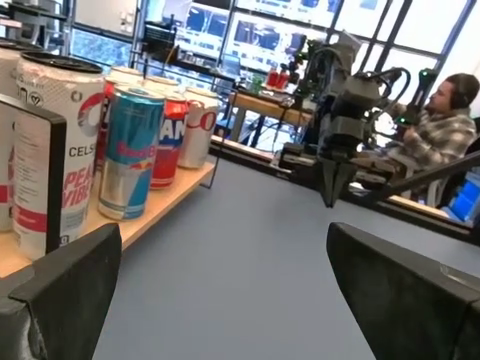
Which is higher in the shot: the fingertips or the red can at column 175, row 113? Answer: the red can at column 175, row 113
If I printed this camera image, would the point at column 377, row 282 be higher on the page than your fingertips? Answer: no
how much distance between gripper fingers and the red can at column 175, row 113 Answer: 30.5 centimeters
